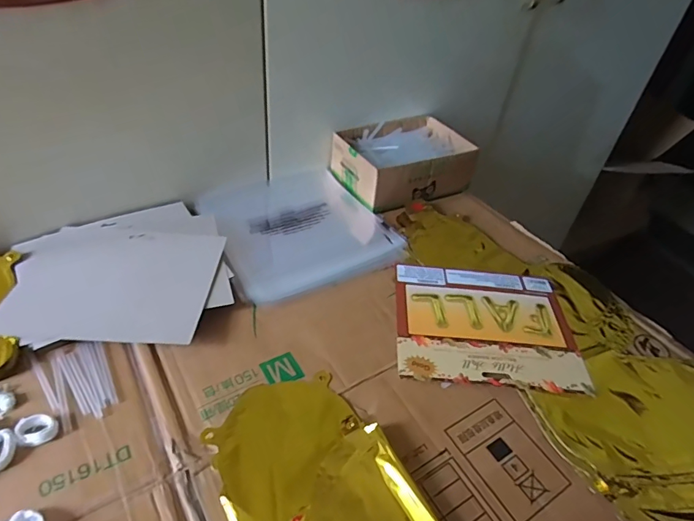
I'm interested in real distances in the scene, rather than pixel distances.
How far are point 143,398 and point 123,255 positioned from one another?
0.185 metres

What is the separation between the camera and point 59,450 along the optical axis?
0.360m

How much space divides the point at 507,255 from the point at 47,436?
0.538 meters

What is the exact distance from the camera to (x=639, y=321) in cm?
53.7

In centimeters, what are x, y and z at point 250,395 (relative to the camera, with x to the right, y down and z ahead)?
(-8.8, 12.3, 40.9)

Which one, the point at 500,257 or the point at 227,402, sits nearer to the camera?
the point at 227,402

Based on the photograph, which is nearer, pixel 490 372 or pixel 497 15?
pixel 490 372

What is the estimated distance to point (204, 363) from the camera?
16.90 inches

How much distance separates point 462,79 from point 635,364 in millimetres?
537

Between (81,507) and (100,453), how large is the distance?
0.041m

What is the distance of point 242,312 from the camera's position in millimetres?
477

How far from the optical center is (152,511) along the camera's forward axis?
13.08 inches

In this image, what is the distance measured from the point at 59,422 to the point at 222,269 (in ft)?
0.684

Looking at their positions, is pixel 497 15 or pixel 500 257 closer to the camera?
pixel 500 257

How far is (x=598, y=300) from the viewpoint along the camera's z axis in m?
0.560

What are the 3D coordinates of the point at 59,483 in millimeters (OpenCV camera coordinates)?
(-218, 169, 341)

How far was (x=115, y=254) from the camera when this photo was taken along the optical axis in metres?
0.513

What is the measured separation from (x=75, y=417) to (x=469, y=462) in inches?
13.27

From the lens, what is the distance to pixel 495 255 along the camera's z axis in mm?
608

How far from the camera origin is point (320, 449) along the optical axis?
0.378m

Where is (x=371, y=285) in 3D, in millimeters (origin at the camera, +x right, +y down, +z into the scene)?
(29, 29, 526)

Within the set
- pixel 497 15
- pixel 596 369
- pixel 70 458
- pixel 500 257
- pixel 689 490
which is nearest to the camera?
pixel 70 458

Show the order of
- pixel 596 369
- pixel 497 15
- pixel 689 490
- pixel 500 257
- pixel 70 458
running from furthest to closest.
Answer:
pixel 497 15
pixel 500 257
pixel 596 369
pixel 689 490
pixel 70 458
